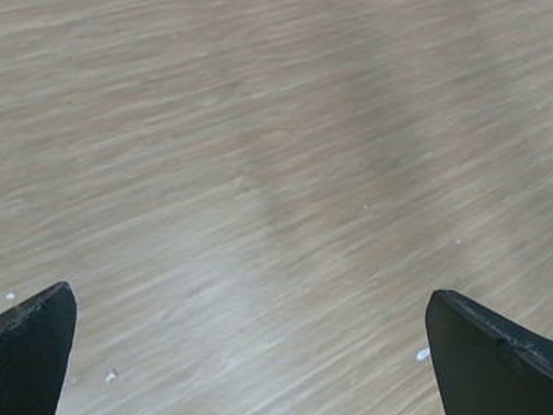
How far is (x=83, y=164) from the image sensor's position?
0.37m

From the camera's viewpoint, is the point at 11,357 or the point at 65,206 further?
the point at 65,206

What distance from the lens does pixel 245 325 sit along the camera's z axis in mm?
406

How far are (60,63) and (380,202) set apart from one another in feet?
0.86

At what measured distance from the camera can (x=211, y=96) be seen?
42.3 cm

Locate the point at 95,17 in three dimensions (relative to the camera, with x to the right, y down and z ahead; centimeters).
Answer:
(-12.0, -12.6, 39.2)

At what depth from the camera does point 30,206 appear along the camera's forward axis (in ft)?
1.16

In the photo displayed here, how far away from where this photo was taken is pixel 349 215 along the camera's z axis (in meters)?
0.46

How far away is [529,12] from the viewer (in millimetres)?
615

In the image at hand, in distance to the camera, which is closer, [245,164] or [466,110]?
[245,164]

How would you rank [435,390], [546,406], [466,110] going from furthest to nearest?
[466,110], [435,390], [546,406]

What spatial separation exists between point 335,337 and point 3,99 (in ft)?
0.91

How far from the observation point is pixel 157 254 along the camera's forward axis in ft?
1.26

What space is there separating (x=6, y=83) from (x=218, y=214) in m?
0.16

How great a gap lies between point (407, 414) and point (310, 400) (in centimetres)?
9.2

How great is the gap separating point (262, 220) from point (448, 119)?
21.5cm

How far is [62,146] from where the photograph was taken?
0.37m

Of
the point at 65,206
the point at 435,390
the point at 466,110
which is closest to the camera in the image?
the point at 65,206

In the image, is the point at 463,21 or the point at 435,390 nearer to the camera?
the point at 435,390

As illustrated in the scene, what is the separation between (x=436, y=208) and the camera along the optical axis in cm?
51.0

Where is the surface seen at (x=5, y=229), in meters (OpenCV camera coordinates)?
(-0.160, 0.013, 0.343)

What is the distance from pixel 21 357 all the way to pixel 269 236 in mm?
316

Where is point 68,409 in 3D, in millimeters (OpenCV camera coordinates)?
(-124, 120, 343)
